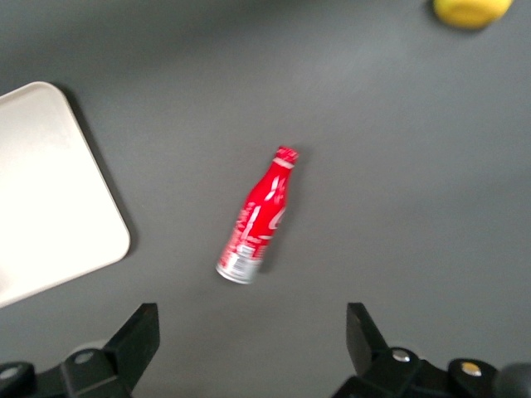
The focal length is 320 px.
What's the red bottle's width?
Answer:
About 5.0 centimetres
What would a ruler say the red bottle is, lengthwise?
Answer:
About 18.8 centimetres
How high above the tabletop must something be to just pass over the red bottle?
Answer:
About 5.0 centimetres
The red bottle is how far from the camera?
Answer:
About 39.7 centimetres
